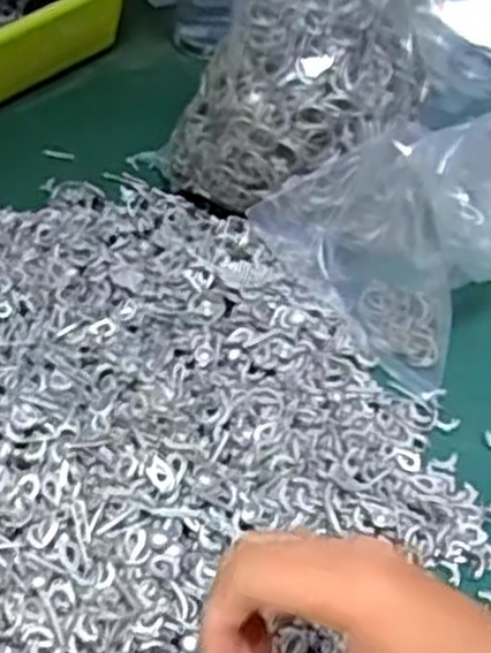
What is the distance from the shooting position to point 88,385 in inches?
18.05

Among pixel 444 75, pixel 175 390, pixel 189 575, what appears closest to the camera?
pixel 189 575

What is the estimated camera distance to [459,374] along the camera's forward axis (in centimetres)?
50.3

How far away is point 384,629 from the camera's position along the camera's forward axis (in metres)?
0.27

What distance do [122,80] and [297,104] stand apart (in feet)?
0.86

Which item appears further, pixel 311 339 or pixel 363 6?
pixel 363 6

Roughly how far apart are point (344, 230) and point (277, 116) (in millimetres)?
82

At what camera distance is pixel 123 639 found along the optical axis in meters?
0.36

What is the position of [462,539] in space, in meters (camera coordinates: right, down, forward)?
(0.101, 0.100, 0.427)

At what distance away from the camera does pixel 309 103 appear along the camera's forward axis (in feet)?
1.70

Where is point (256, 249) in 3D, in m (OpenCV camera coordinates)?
(0.006, -0.045, 0.532)

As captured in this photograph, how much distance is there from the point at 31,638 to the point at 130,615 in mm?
42

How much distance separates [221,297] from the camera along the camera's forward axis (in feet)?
1.69

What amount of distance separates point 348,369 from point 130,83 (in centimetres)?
35.3

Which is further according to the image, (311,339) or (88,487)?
(311,339)

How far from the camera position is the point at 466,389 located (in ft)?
1.63

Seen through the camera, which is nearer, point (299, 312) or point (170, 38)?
point (299, 312)

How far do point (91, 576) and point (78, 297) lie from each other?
0.19m

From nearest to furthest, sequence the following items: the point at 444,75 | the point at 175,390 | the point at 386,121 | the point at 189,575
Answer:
the point at 189,575 → the point at 175,390 → the point at 386,121 → the point at 444,75

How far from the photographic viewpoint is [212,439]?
1.467 ft

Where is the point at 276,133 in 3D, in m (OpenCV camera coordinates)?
(0.017, -0.111, 0.526)

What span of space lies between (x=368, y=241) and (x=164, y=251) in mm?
127

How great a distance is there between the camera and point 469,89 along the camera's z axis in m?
0.71
